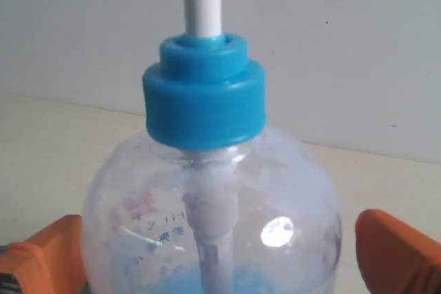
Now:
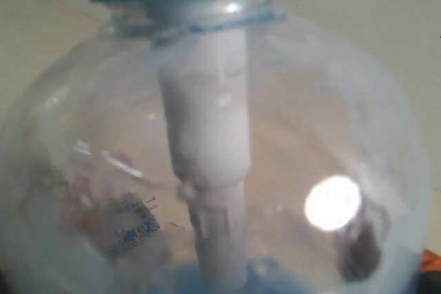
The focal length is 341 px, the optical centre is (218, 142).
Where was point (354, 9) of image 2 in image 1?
[247, 18]
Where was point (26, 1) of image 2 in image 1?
out of view
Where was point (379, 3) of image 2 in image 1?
[265, 7]
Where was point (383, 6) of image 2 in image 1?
[269, 8]
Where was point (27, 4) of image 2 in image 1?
out of view
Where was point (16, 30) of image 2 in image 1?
out of view
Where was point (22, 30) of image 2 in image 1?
out of view
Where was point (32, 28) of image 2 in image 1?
out of view
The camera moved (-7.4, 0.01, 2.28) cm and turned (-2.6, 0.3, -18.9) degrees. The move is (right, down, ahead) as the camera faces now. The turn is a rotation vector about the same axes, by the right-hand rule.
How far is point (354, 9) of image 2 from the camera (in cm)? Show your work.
In image 1: (247, 18)
Lens distortion: small
With the camera's turn undone = (247, 18) rotated by (2.6, -0.3, 18.9) degrees = (287, 17)
Shift in x = 287 - 354 = -67 px
Pixels from centre = 287 - 218 = 69 px
Depth = (focal length × move right - pixels from centre × move ahead) / shift = (341 × (-7.4) - 69 × 2.28) / (-67) = (-2523.4 - 157.32) / (-67) = -2680.72 / (-67) = 40.0 cm
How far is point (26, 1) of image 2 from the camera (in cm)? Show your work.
In image 1: out of view, so can't triangulate
Estimated depth ≈ 63.0 cm
